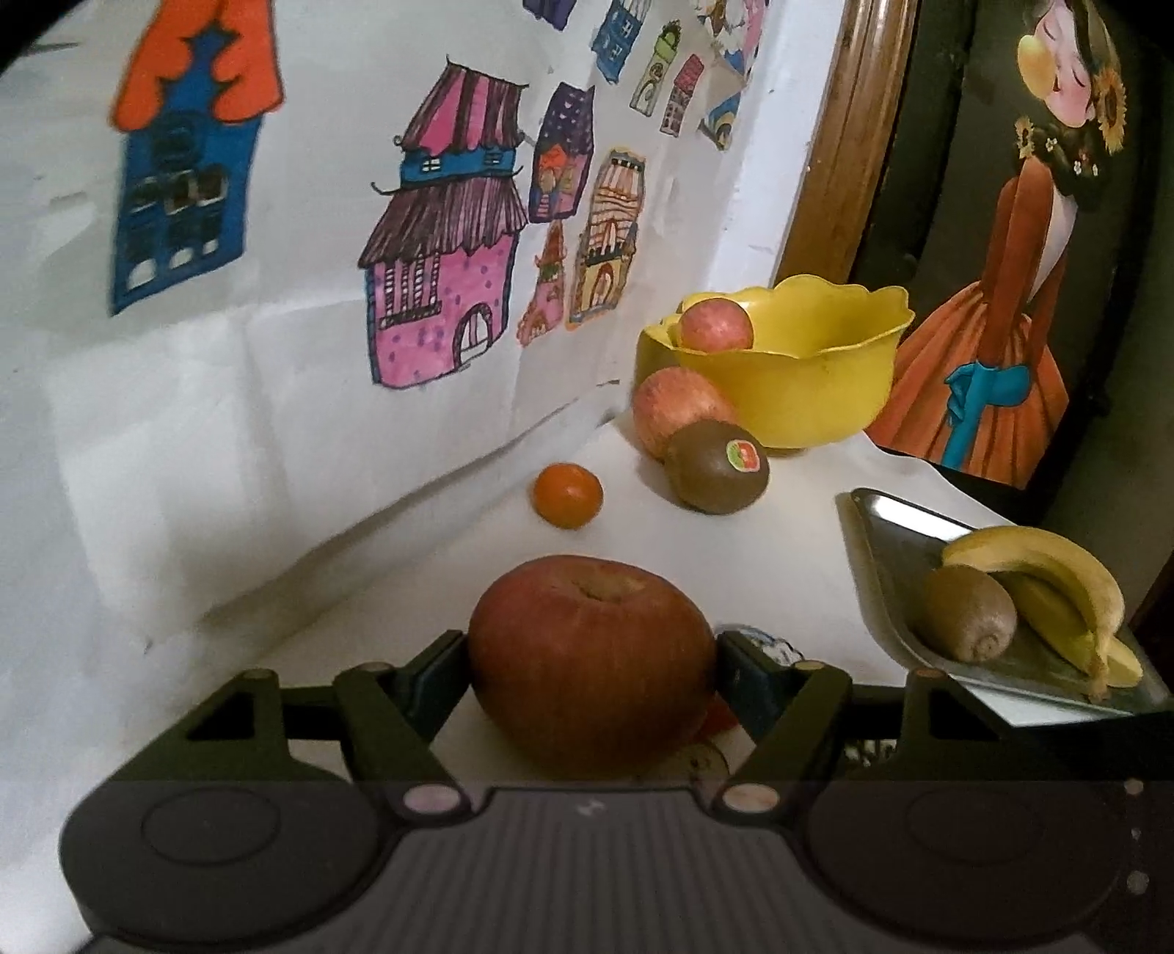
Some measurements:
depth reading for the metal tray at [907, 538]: 14.2 inches
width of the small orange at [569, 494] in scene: 1.3 inches
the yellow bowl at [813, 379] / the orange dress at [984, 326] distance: 28.1 inches
